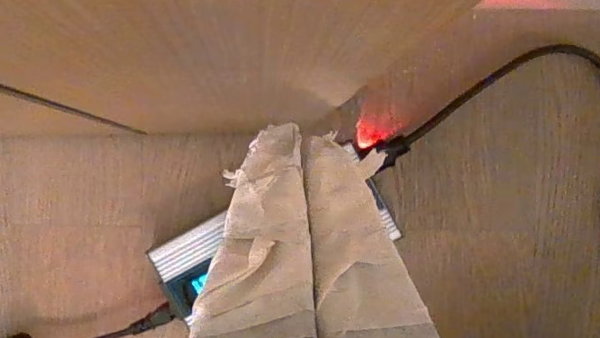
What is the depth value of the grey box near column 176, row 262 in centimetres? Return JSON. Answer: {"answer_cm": 53.2}
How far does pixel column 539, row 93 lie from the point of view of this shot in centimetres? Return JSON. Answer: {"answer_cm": 61.6}
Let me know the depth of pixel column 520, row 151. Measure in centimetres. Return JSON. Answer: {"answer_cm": 61.5}
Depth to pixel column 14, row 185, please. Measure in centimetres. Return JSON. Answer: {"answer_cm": 56.7}
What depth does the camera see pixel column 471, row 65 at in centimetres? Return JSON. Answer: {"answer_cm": 60.9}
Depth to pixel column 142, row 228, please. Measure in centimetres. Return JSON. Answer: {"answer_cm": 57.9}
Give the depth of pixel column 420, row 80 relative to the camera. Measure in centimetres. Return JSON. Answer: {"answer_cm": 60.5}
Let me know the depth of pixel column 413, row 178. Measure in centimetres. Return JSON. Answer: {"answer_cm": 60.5}
